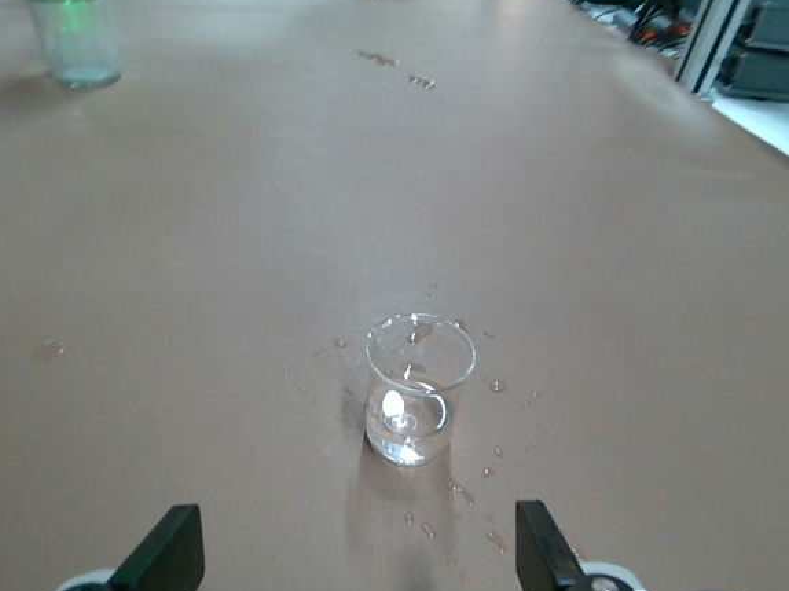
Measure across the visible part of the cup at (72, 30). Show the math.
Real size ≈ 7.1 cm
Edge pixels: (41, 42), (107, 19)
Size in the image = sqrt((107 - 41)^2 + (42 - 19)^2) = 70 px
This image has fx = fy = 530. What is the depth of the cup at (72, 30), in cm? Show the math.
Depth = focal length * real size / size in the image = 530 * 7.1 / 70 = 53.8 cm
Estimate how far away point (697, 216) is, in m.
0.48
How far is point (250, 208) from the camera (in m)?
0.43
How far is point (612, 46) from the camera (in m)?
0.91
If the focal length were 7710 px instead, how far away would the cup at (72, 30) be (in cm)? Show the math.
Depth = focal length * real size / size in the image = 7710 * 7.1 / 70 = 782.0 cm
